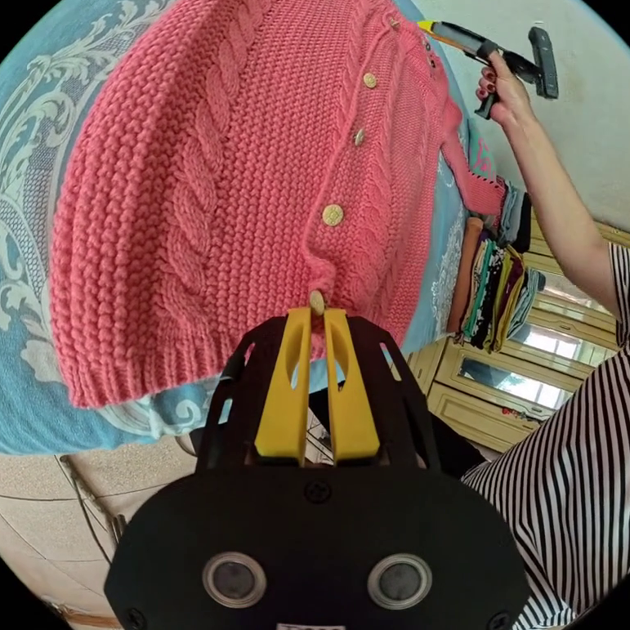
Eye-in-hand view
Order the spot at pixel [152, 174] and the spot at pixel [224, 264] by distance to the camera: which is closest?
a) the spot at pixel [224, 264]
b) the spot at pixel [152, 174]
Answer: b) the spot at pixel [152, 174]
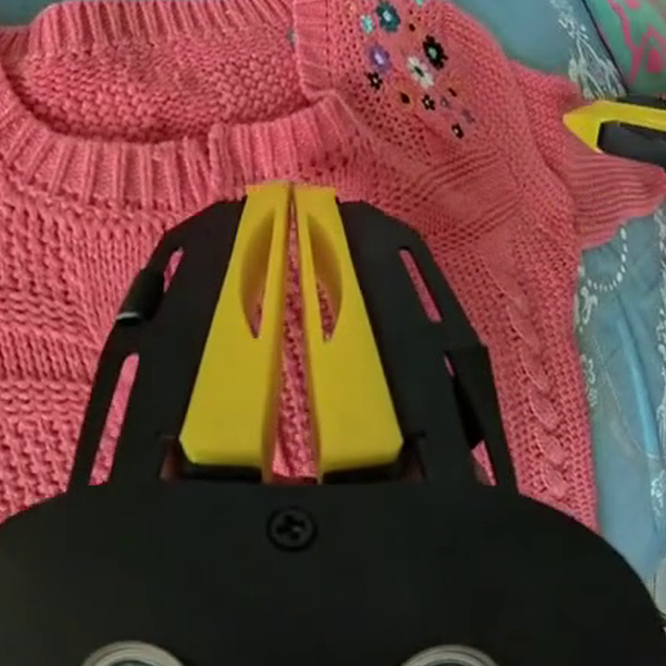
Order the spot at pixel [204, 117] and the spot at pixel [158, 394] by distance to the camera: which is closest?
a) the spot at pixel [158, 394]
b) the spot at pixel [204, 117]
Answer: a) the spot at pixel [158, 394]
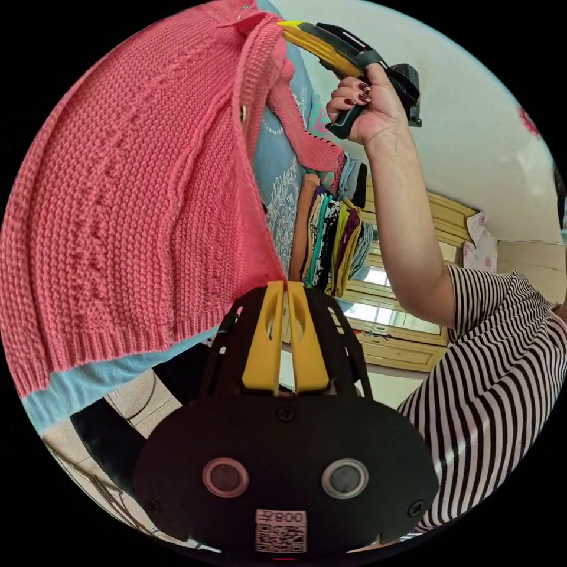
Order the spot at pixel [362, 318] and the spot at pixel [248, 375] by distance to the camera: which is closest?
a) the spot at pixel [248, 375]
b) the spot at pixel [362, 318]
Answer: a) the spot at pixel [248, 375]
